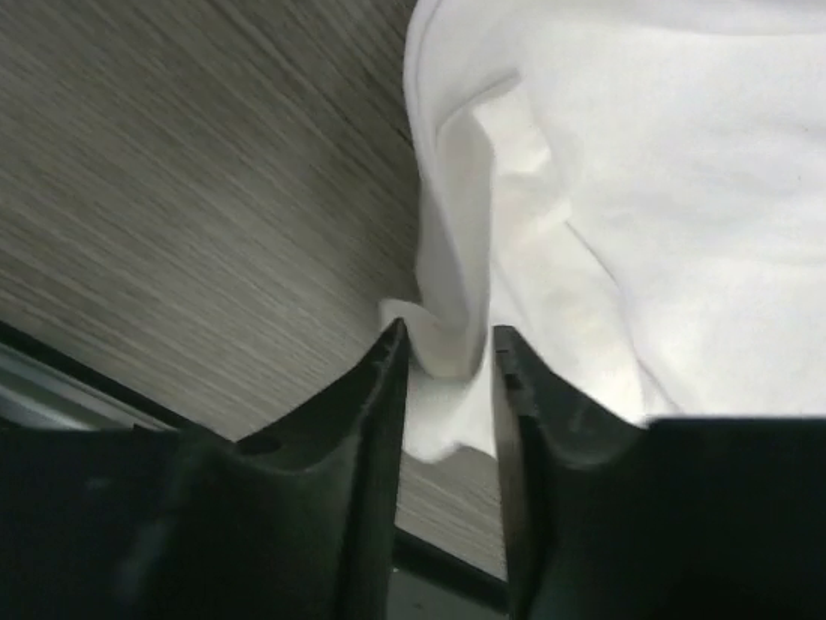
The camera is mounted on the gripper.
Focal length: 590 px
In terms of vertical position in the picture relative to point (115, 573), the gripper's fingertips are further up.
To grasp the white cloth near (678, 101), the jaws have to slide right.
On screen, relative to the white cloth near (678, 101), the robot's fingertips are lower.
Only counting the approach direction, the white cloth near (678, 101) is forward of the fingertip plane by 10 cm.
